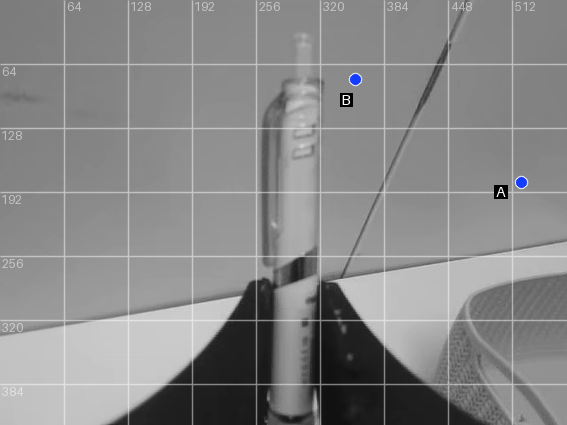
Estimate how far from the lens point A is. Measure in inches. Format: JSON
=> {"estimate_in": 16.2}
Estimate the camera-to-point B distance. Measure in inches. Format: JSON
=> {"estimate_in": 10.3}
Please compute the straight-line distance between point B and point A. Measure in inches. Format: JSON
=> {"estimate_in": 9.4}
